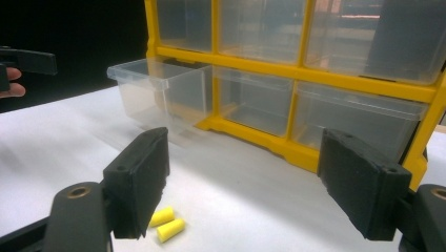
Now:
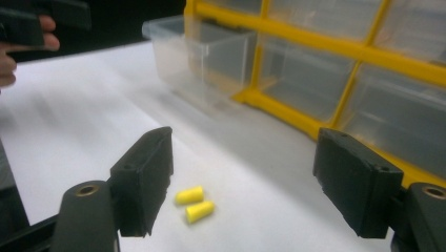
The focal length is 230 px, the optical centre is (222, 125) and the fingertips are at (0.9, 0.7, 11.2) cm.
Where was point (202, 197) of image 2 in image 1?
[173, 217]
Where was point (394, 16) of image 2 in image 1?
[318, 43]
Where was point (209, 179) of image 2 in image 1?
[179, 199]
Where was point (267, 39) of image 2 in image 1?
[221, 70]
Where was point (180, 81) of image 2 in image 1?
[148, 116]
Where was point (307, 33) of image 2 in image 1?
[253, 62]
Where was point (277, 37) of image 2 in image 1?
[229, 68]
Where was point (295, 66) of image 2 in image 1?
[250, 92]
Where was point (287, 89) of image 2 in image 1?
[246, 112]
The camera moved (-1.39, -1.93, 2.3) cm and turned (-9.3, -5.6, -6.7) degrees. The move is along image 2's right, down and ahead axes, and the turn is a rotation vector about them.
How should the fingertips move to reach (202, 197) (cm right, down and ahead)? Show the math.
Same point in image 1: (173, 217)
Lens distortion: small
With the camera's turn undone = (173, 217) rotated by (9.3, 5.6, 6.7) degrees = (190, 170)
Disparity in y = 170 - 197 = -27 px
Pixels from centre = 170 - 125 = 45 px
Depth = (focal length * move down - pixels from centre * move ahead) / disparity = (230 * (-1.93) - 45 * 2.3) / (-27) = (-443.9 - 103.5) / (-27) = -547.4 / (-27) = 20.3 cm
Right of the camera = (x - centre x) * depth / focal length = (202 - 222) * 20.3 / 230 = -1.8 cm
Down from the camera = (y - centre y) * depth / focal length = (197 - 125) * 20.3 / 230 = 6.4 cm
From the fingertips = (right, down, depth) - fingertips = (-1.8, 6.4, 20.3) - (0.9, 0.7, 11.2) = (-2.7, 5.7, 9.1) cm
Would the fingertips close on that exact spot? no
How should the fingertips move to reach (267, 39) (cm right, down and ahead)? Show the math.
Same point in image 1: (221, 70)
Lens distortion: small
With the camera's turn undone = (221, 70) rotated by (9.3, 5.6, 6.7) degrees = (253, 30)
Disparity in x = 253 - 267 = -14 px
Pixels from centre = 253 - 222 = 31 px
Depth = (focal length * move right - pixels from centre * move ahead) / disparity = (230 * (-1.39) - 31 * 2.3) / (-14) = (-319.7 - 71.3) / (-14) = -391 / (-14) = 27.9 cm
Right of the camera: about 5.5 cm
Down from the camera: about -10.6 cm
From the fingertips = (right, down, depth) - fingertips = (5.5, -10.6, 27.9) - (0.9, 0.7, 11.2) = (4.6, -11.3, 16.7) cm
Would the fingertips close on that exact spot? no
